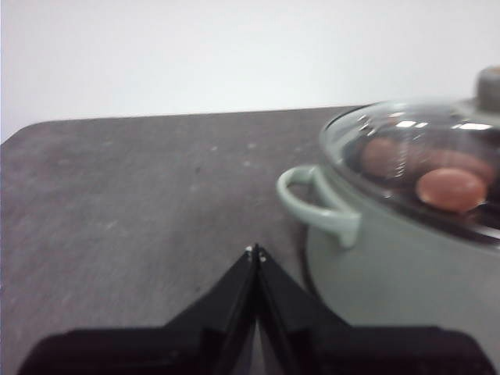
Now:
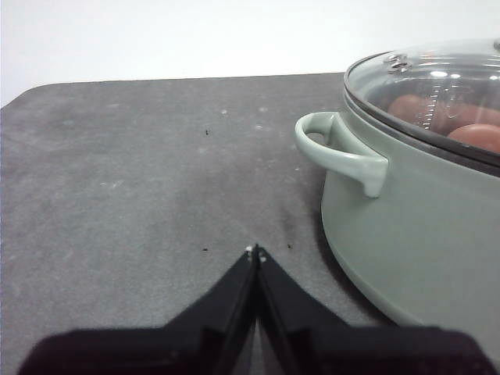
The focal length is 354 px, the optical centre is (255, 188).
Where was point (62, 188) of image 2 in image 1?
[59, 229]
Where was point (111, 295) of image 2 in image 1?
hidden
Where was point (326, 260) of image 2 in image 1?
hidden
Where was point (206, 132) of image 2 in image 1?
[198, 169]
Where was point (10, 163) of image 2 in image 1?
[8, 204]
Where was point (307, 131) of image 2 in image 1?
[289, 184]
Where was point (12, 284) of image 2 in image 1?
[13, 328]
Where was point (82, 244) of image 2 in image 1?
[80, 286]
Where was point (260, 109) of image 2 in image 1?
[249, 146]
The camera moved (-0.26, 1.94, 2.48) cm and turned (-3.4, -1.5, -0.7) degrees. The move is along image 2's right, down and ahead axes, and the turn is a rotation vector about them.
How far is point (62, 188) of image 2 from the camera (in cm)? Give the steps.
Match in image 1: (59, 229)
Lens distortion: small
Corrected for the turn = (59, 229) rotated by (3.4, 1.5, 0.7) degrees = (72, 205)
Parallax in y = 205 − 188 = 17 px
Pixels from centre = 205 − 188 = 17 px
Depth = (focal length × move down − pixels from centre × move ahead) ÷ parallax = (354 × 1.94 − 17 × 2.48) ÷ 17 = (686.76 − 42.16) ÷ 17 = 644.6 ÷ 17 = 37.9 cm
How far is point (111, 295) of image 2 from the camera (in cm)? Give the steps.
Match in image 1: hidden, so can't triangulate
Depth ≈ 26.4 cm
